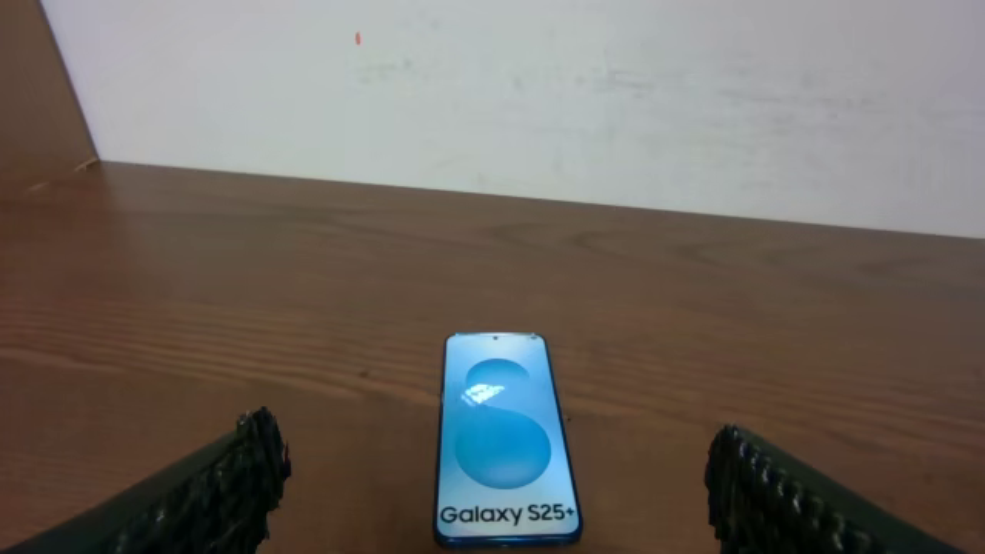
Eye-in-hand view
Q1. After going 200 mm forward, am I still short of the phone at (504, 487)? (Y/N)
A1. N

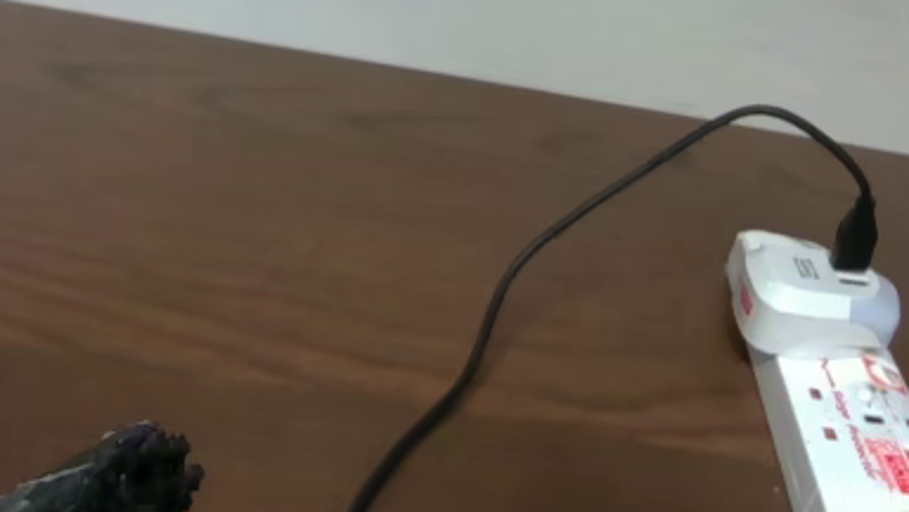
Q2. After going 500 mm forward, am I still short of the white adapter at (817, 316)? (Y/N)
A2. N

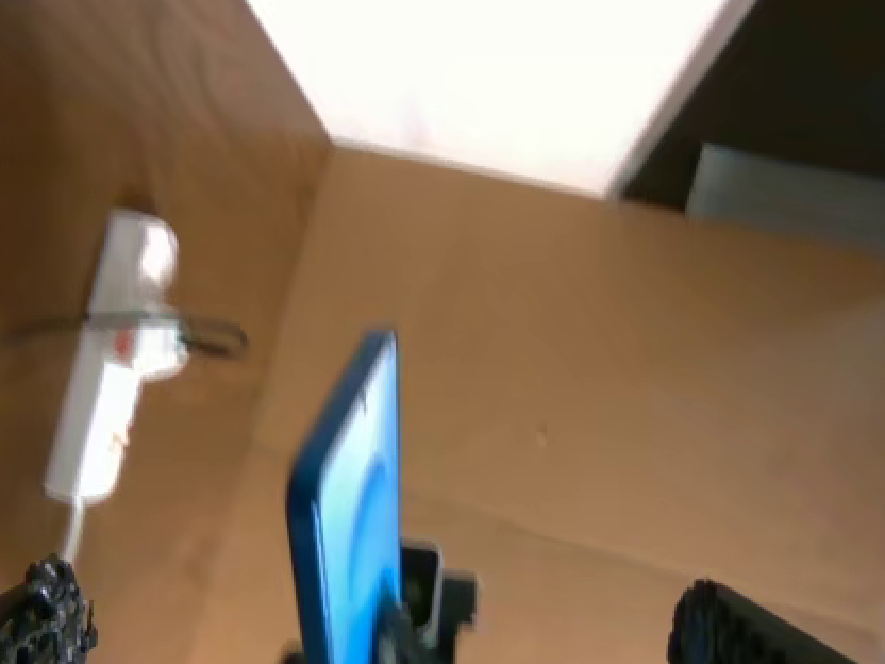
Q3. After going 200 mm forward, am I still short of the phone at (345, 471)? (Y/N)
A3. N

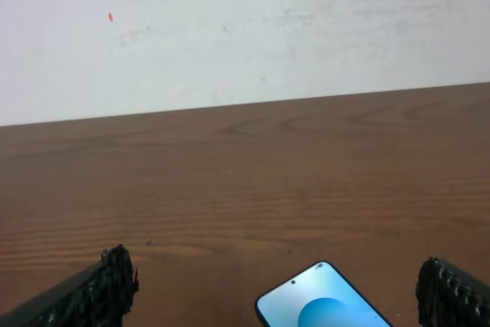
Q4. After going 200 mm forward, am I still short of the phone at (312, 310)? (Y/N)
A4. N

